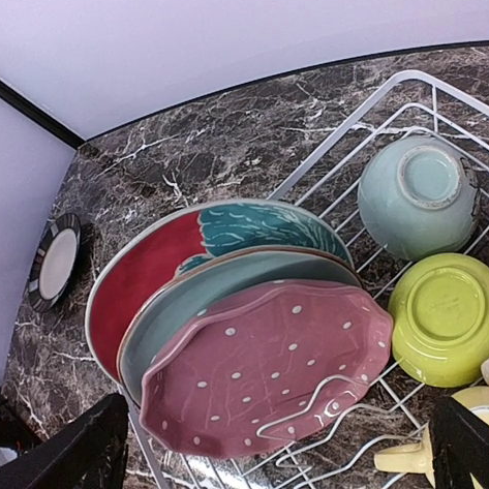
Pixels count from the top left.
> Which sits nearest the claw tips: the lime-green bowl @ [450, 305] or the pink plate @ [245, 365]?
The nearer one: the pink plate.
